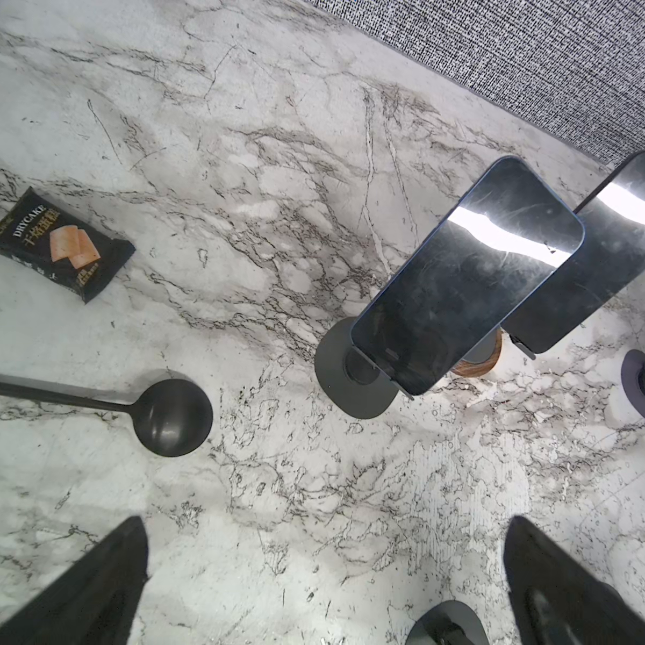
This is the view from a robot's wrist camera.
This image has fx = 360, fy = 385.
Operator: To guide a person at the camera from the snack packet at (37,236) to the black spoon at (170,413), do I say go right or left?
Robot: right
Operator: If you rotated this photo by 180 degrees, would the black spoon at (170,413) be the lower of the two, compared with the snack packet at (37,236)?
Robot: no
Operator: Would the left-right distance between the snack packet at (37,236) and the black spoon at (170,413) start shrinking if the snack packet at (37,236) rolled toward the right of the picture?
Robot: yes
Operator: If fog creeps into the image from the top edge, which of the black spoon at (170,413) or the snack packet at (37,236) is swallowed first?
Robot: the snack packet
